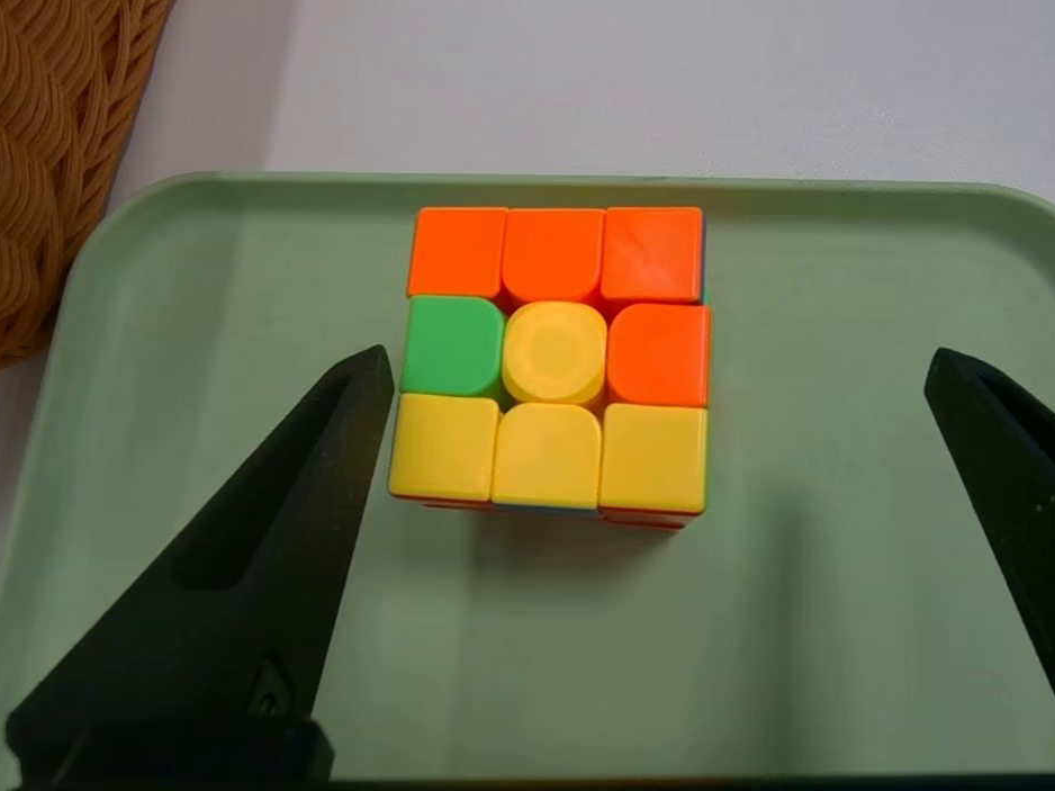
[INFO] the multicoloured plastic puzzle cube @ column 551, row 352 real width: 5.4 centimeters
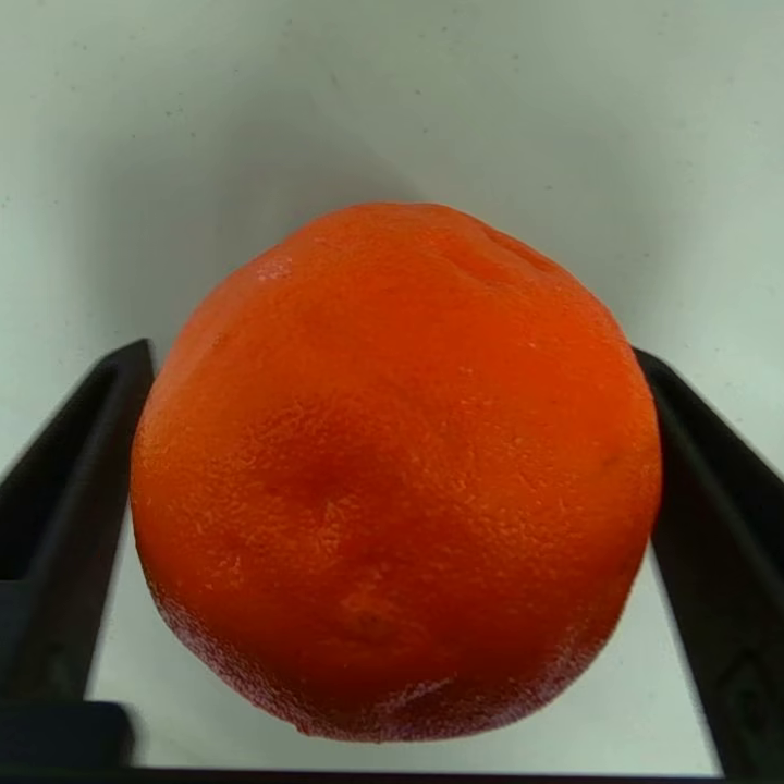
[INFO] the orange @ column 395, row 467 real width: 5.8 centimeters
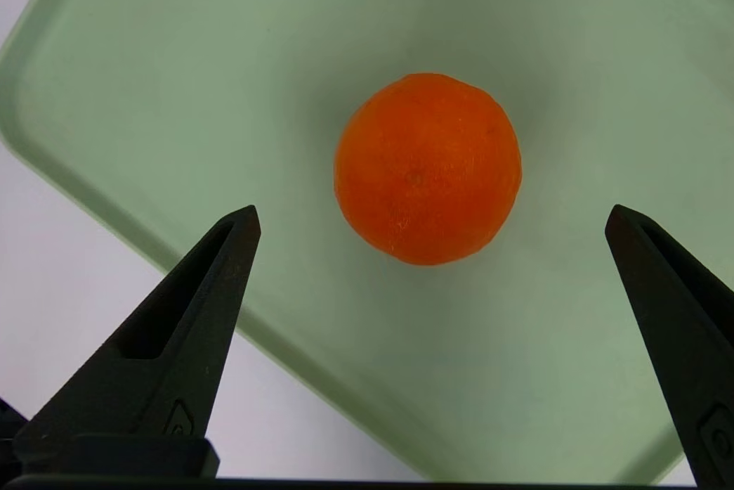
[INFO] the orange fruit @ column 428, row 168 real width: 6.8 centimeters
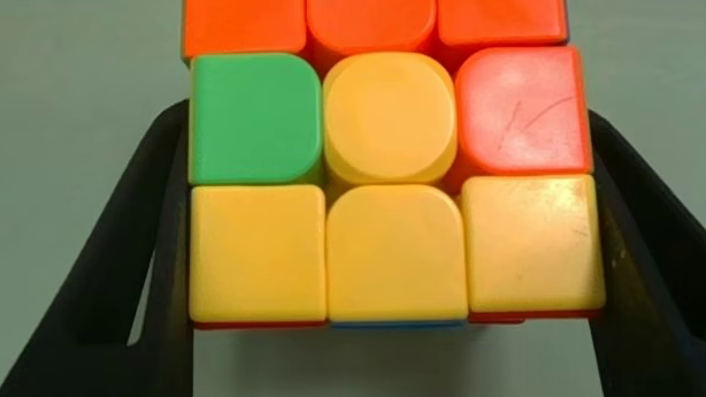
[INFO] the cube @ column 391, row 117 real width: 1.9 centimeters
